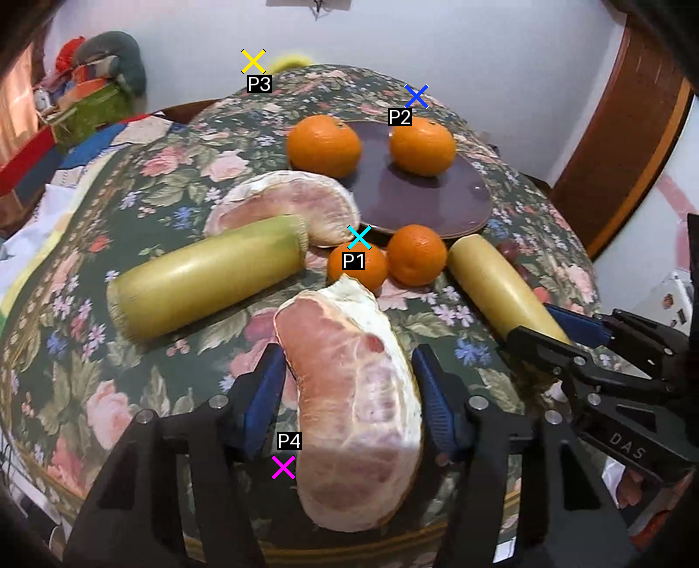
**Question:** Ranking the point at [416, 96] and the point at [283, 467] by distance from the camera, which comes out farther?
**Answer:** point at [416, 96]

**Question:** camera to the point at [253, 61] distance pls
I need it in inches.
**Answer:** 37.9

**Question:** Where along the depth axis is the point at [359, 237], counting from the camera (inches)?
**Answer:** 7.2

